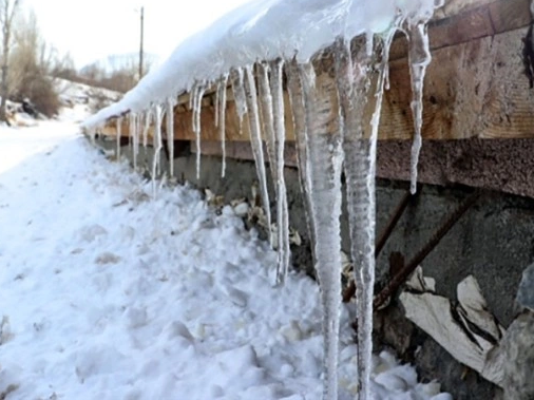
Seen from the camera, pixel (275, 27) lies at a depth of 1.14 metres.
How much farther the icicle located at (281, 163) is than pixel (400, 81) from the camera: 0.23 metres.
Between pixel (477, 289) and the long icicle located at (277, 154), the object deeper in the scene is the long icicle located at (277, 154).
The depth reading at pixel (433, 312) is 1.32 metres.
